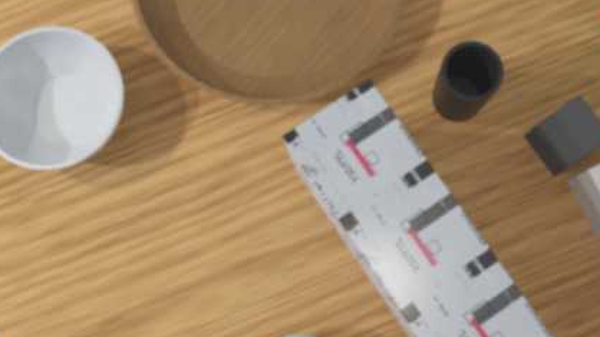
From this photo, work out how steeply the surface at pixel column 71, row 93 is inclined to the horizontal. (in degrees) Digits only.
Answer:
0
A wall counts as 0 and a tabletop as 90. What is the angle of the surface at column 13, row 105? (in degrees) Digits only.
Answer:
41
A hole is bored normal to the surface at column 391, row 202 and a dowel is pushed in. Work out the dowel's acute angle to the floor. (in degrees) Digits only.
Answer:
90
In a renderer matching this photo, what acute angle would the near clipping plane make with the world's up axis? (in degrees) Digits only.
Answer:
79
